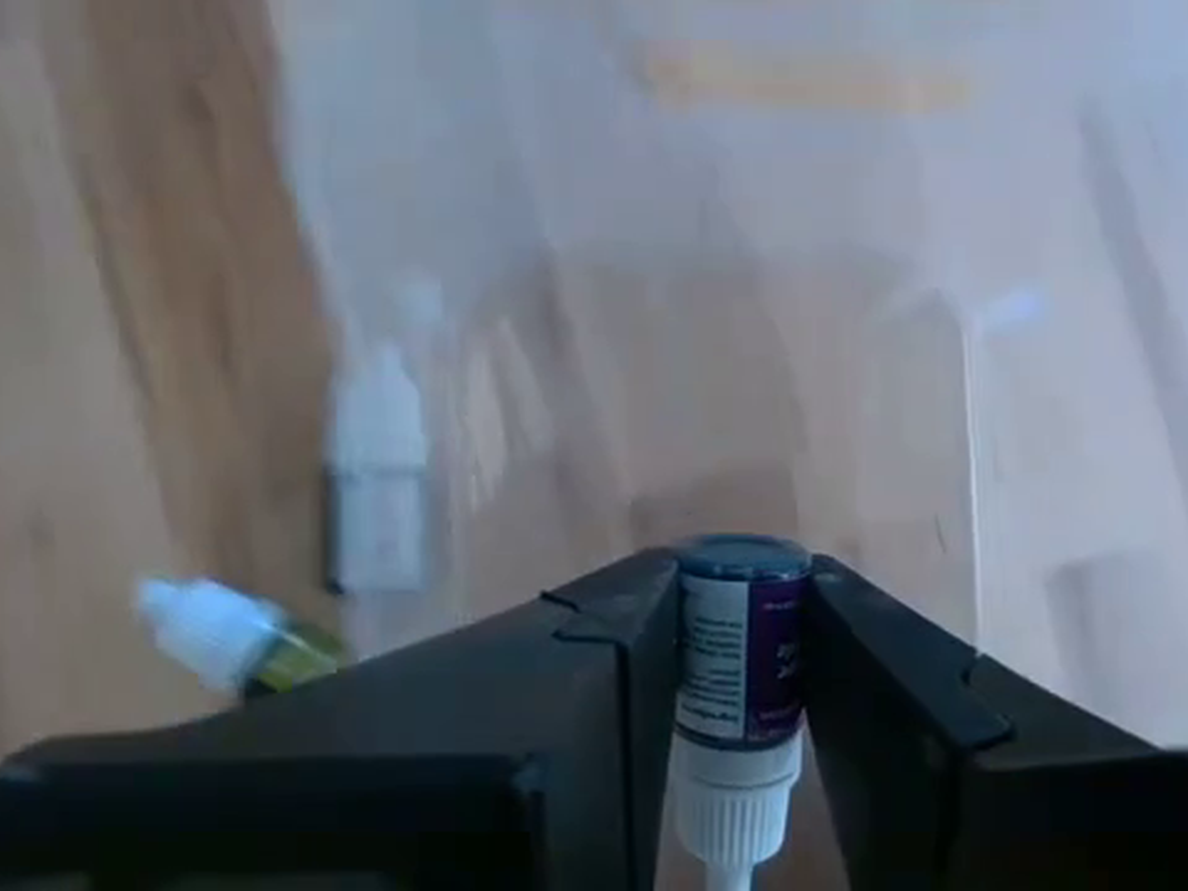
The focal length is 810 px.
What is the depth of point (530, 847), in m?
0.04
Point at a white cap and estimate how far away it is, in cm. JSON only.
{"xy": [216, 627], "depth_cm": 14.1}
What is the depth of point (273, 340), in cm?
15.9
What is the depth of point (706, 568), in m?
0.09
